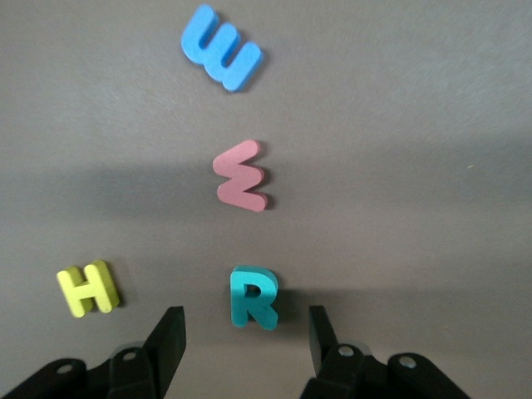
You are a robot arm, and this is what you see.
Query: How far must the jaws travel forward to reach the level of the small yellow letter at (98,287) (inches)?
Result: 1.2
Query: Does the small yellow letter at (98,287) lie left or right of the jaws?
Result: left
